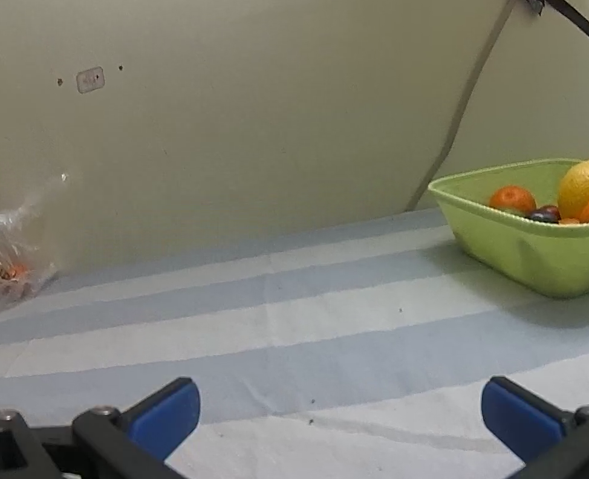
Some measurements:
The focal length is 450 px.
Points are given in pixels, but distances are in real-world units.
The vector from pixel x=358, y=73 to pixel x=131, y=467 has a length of 18.0 inches.
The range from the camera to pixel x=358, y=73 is 18.2 inches.
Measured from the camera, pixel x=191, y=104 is 18.4 inches away.
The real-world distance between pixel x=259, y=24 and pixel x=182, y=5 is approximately 3.4 inches.
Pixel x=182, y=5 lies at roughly 17.0 inches from the camera.
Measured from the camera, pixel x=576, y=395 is 6.7 inches away.
